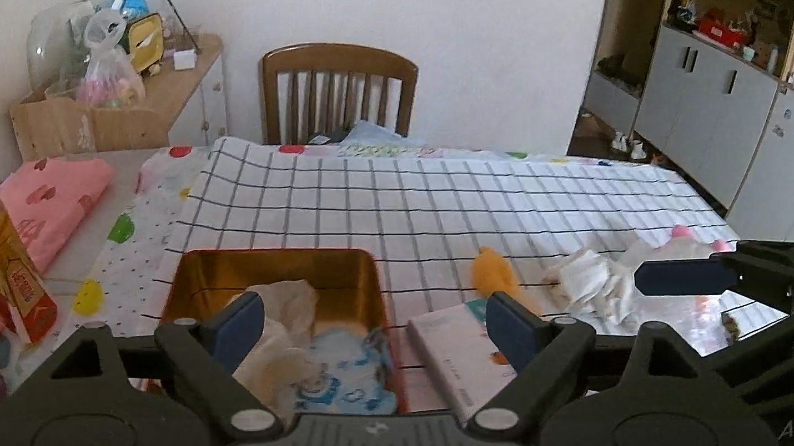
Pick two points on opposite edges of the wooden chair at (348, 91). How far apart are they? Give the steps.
Physical size ~ 45.8 cm
Edge pixels: (260, 96), (415, 88)
Apparent size = sqrt((415 - 260)**2 + (96 - 88)**2) = 155 px
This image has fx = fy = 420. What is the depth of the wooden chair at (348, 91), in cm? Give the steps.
Depth = focal length * physical size / apparent size = 420 * 45.8 / 155 = 124.1 cm
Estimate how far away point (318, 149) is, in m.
0.666
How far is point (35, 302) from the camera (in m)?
0.298
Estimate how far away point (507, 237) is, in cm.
51.5
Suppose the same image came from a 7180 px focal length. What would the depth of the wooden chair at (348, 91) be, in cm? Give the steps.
Depth = focal length * physical size / apparent size = 7180 * 45.8 / 155 = 2121.6 cm
